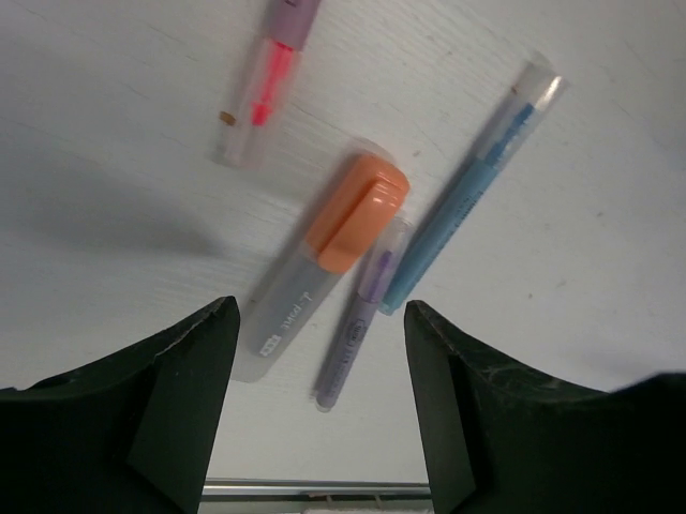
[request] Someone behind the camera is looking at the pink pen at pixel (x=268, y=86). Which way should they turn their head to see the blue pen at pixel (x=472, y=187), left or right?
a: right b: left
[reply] a
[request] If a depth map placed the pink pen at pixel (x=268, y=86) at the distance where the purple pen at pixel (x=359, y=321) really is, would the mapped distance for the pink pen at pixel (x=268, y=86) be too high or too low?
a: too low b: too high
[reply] b
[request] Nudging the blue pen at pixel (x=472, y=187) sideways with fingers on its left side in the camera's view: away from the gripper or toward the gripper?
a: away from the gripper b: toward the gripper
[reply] a
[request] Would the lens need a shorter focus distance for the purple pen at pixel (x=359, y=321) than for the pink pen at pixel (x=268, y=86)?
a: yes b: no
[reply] b
